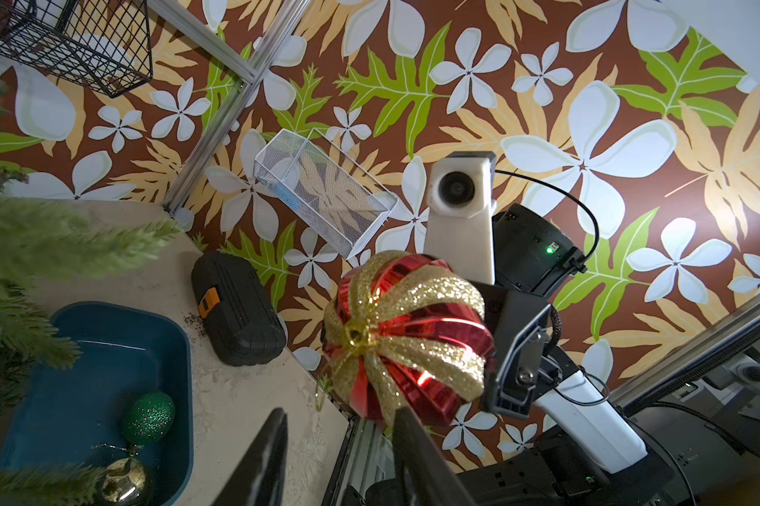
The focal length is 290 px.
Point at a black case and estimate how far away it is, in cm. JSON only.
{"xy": [236, 308], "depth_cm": 58.3}
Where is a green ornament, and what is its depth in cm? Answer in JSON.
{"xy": [148, 417], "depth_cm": 36.0}
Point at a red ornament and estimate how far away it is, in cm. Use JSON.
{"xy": [407, 335], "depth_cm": 10.6}
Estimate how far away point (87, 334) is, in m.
0.407
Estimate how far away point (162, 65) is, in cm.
54.1
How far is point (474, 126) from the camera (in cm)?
59.6
